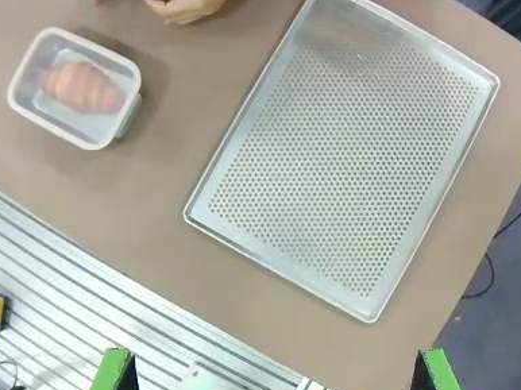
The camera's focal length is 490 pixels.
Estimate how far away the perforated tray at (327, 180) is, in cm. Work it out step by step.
Actual span ≈ 30.8 cm
Edge pixels: (248, 94), (440, 203)
Apparent span = √((440 - 248)² + (203 - 94)²) = 221 px
Depth = focal length · actual span / apparent span = 490 · 30.8 / 221 = 68.3 cm
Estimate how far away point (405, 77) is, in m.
0.662
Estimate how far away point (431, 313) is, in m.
0.668
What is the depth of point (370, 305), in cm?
66.6
